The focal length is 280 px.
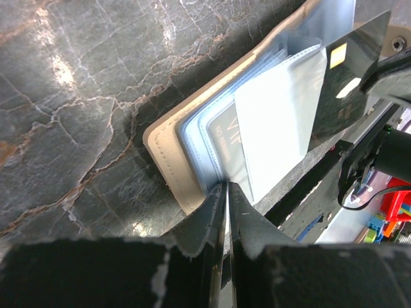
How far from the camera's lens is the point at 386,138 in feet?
1.158

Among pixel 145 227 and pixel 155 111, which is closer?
pixel 155 111

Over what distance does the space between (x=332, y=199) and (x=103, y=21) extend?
0.327 m

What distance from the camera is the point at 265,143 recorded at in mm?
144

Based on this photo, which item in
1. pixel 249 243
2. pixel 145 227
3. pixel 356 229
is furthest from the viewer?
pixel 356 229

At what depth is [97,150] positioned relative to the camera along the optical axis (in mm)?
98

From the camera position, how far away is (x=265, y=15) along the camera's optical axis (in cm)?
12.9

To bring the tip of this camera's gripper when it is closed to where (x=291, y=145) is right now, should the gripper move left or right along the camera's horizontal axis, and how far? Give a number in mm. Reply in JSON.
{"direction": "right", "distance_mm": 40}

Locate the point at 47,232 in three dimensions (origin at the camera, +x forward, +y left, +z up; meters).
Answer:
(0.097, 0.052, -0.026)

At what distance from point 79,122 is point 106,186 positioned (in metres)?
0.027

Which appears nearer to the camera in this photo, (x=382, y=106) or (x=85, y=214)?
(x=85, y=214)

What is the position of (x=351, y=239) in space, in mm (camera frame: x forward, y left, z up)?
(583, -320, -189)

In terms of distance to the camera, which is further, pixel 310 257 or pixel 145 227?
pixel 145 227

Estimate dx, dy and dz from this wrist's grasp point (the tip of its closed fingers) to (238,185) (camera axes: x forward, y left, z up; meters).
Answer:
(-0.013, -0.006, 0.003)

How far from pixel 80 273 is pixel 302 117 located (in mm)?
139

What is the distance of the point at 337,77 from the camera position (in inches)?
5.52

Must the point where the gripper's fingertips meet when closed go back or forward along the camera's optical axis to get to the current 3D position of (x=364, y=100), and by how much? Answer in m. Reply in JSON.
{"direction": "forward", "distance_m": 0.022}

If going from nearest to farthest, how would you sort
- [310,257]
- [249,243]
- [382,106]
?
[310,257] < [249,243] < [382,106]

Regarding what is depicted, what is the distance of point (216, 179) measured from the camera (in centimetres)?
13.4

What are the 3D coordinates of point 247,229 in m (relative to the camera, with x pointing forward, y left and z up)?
(0.084, -0.013, -0.023)

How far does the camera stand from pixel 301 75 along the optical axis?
4.99 inches

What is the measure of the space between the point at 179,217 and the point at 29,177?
0.073m

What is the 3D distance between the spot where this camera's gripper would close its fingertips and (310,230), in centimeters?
21.0

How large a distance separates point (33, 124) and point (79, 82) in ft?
0.057

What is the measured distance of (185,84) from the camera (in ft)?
0.370

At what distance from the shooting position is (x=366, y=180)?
399 millimetres

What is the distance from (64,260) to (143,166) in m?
0.081
